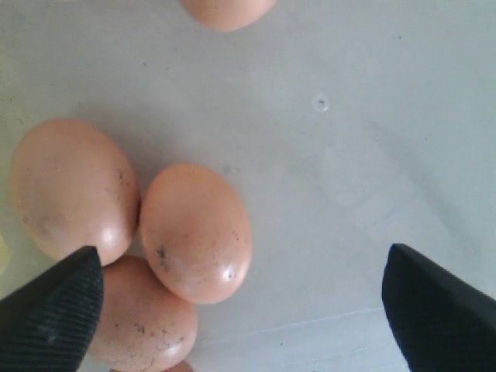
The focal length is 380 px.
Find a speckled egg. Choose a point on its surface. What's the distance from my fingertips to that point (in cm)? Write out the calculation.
Where the fingertips would meet: pixel (245, 272), depth ~ 12.0 cm
Speckled egg: pixel (195, 233), depth ~ 13.2 cm
Forward = object depth - fingertip depth = 13.2 - 12.0 = 1.2 cm
Right of the fingertips ~ -1.7 cm
Down from the fingertips ~ -1.0 cm
Total distance = sqrt(forward**2 + right**2 + down**2) = sqrt(1.2**2 + (-1.7)**2 + (-1.0)**2) = 2.3 cm
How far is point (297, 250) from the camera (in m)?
0.19
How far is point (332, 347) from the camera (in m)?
0.21
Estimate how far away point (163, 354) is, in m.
0.15
